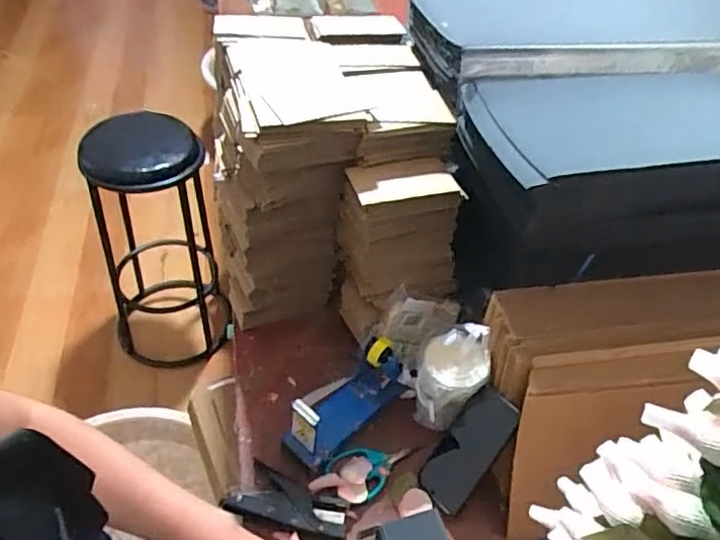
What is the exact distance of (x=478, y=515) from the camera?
2.490ft

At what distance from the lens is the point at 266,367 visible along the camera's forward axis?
891 mm

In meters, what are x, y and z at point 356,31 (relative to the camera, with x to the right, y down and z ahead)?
(-0.005, -0.365, 0.892)

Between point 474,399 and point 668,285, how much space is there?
1.071 ft

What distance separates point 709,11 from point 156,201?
1591 millimetres

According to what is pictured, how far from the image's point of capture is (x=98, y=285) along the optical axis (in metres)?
2.07

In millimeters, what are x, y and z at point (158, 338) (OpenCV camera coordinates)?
(-673, 228, 1943)

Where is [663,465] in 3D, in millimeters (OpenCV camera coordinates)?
(256, 165, 491)

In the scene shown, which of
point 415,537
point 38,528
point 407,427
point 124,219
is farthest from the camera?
point 124,219

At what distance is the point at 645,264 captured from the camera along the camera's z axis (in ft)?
2.66

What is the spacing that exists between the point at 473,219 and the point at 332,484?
0.41 meters

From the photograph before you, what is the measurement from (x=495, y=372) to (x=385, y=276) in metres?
0.20

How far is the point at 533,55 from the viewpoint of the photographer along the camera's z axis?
761 mm

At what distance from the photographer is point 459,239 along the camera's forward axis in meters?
0.86

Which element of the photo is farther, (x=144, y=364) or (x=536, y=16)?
(x=144, y=364)

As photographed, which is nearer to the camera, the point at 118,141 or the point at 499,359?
the point at 499,359

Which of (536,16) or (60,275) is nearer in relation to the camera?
(536,16)

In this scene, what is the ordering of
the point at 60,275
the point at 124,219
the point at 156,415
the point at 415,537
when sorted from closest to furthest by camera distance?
the point at 415,537 < the point at 156,415 < the point at 124,219 < the point at 60,275

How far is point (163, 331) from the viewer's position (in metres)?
1.94

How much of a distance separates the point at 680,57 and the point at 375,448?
719 mm

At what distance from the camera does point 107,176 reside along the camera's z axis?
1395 millimetres

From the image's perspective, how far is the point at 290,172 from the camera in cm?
76.5

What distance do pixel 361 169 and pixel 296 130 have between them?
108 millimetres
